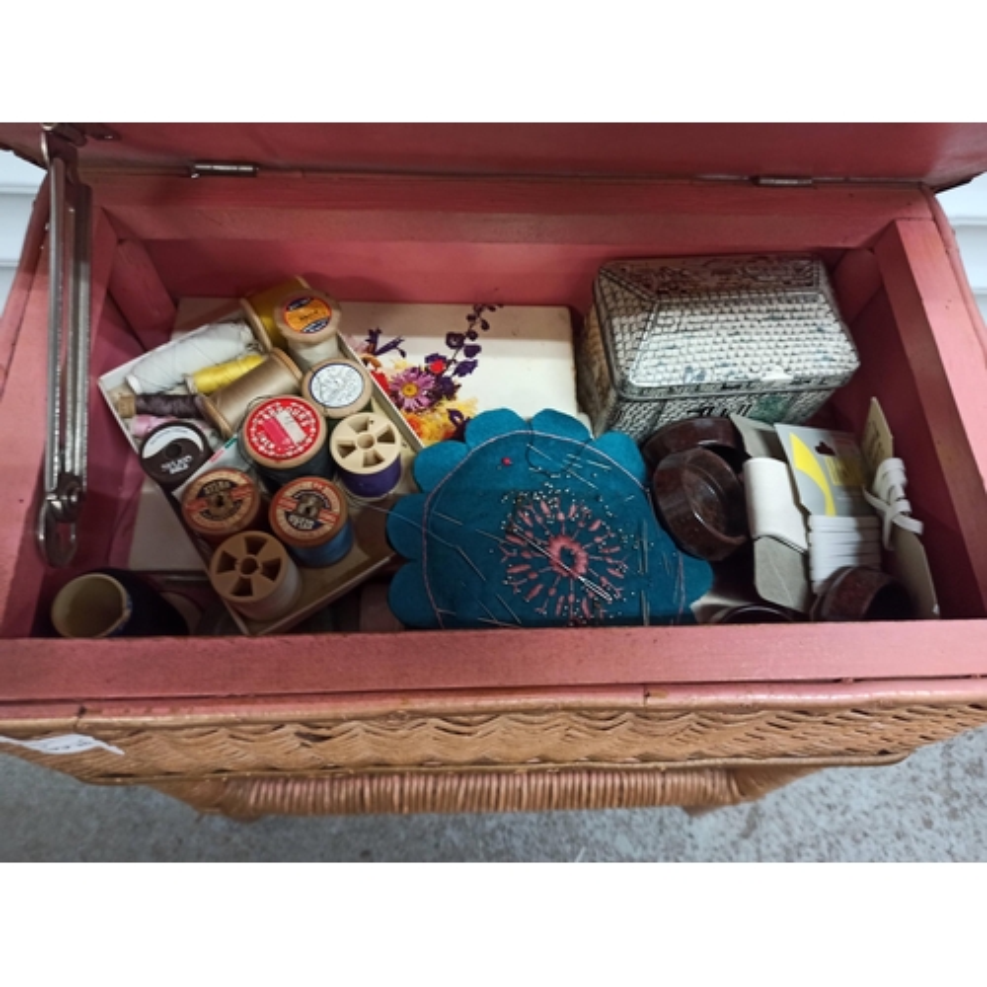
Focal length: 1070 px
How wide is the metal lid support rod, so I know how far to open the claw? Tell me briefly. Somewhere near 1.3 centimetres.
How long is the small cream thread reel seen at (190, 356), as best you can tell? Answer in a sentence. It's 5.5 centimetres long.
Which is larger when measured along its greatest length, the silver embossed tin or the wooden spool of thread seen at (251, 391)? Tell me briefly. Going with the silver embossed tin.
